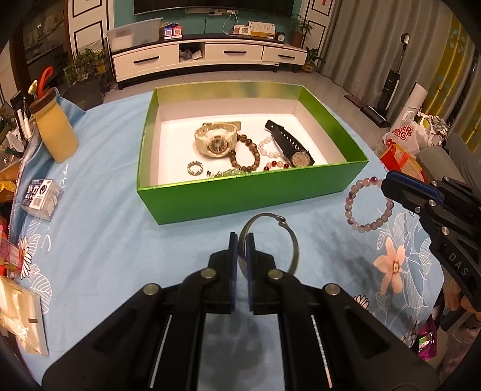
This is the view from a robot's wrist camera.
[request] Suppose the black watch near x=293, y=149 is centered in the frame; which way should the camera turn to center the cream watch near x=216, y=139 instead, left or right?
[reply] left
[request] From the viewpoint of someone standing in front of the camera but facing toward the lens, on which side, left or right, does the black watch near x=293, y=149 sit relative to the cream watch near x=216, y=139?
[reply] left
